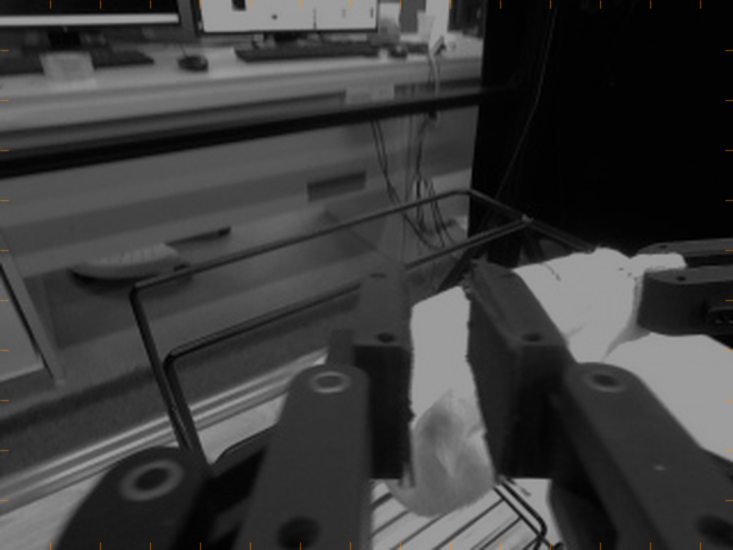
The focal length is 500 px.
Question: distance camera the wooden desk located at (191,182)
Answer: about 1.34 meters

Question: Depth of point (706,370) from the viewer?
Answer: about 0.55 meters

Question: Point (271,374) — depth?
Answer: about 1.41 meters

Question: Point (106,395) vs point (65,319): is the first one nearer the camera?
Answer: yes

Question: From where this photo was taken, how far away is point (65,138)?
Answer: about 1.11 meters

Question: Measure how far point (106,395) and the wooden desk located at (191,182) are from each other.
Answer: about 0.61 meters

